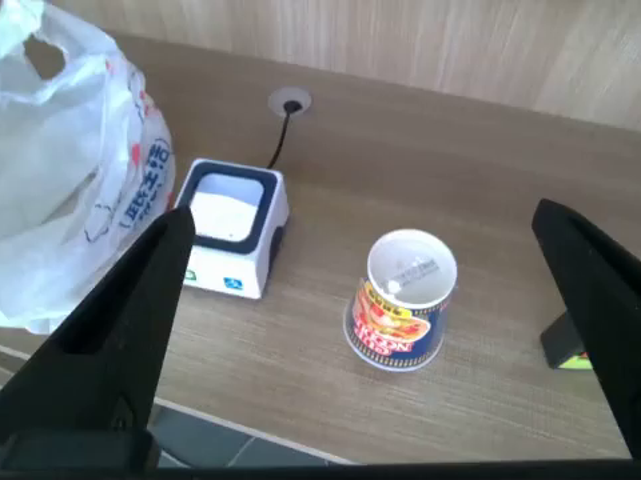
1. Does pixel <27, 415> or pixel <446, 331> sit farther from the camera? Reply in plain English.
In this photo, of pixel <27, 415> and pixel <446, 331>, the more distant one is pixel <446, 331>.
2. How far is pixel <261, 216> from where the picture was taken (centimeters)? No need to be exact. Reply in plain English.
Pixel <261, 216> has a depth from the camera of 42 centimetres.
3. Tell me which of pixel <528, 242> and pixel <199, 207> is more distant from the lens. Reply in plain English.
Seen from the camera, of pixel <528, 242> and pixel <199, 207> the further one is pixel <528, 242>.
